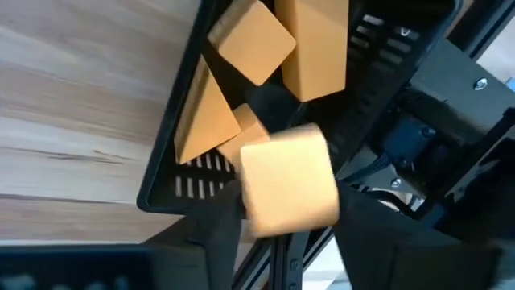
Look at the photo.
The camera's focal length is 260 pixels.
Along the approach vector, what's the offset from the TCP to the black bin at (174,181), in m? 0.035 meters
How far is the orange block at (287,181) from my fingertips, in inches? 0.8 inches
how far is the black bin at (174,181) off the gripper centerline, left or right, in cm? 6.1 centimeters left
